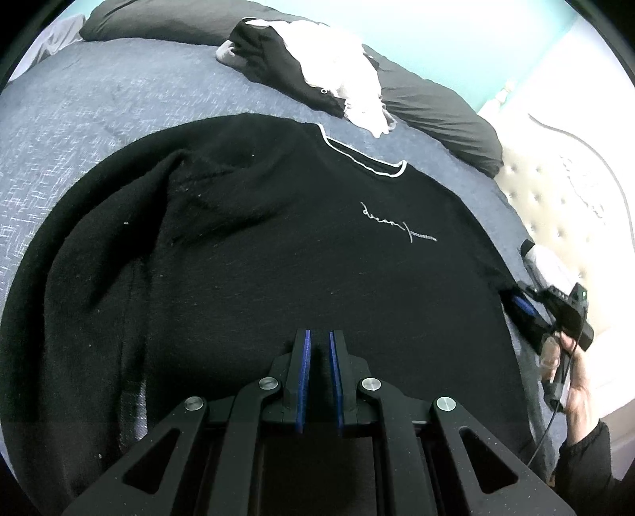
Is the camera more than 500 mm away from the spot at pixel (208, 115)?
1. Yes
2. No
2
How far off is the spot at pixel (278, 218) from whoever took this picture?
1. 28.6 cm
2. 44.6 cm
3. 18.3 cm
3
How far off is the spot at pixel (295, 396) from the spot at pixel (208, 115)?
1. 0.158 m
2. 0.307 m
2
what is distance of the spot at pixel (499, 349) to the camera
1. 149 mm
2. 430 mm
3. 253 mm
3
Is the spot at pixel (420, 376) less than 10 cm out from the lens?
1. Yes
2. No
2
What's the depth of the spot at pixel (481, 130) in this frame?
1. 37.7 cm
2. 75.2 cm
2
